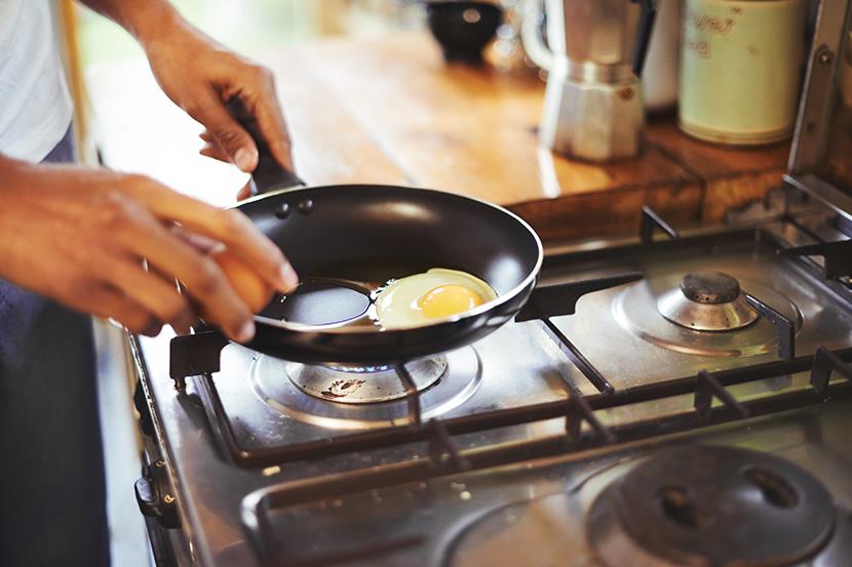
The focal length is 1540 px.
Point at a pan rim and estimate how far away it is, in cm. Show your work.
Pixel: (412, 328)
Edges: (236, 208), (541, 264)
Apparent size = √((541 − 236)² + (264 − 208)²) = 310 px
Physical size ≈ 19.4 cm
Depth = focal length × physical size / apparent size = 1540 × 19.4 / 310 = 96.4 cm
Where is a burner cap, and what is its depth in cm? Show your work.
Pixel: (365, 379)
Edges: (296, 383), (441, 375)
Apparent size = √((441 − 296)² + (383 − 375)²) = 145 px
Physical size ≈ 9.8 cm
Depth = focal length × physical size / apparent size = 1540 × 9.8 / 145 = 104.1 cm
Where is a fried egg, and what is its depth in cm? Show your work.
Pixel: (430, 297)
Edges: (376, 309), (490, 286)
Apparent size = √((490 − 376)² + (309 − 286)²) = 116 px
Physical size ≈ 8.0 cm
Depth = focal length × physical size / apparent size = 1540 × 8.0 / 116 = 106.2 cm
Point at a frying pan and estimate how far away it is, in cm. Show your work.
Pixel: (379, 253)
Edges: (237, 207), (536, 272)
Apparent size = √((536 − 237)² + (272 − 207)²) = 306 px
Physical size ≈ 22.2 cm
Depth = focal length × physical size / apparent size = 1540 × 22.2 / 306 = 111.7 cm
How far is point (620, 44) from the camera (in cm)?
131.7
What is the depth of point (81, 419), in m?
1.323
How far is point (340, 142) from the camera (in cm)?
140.7
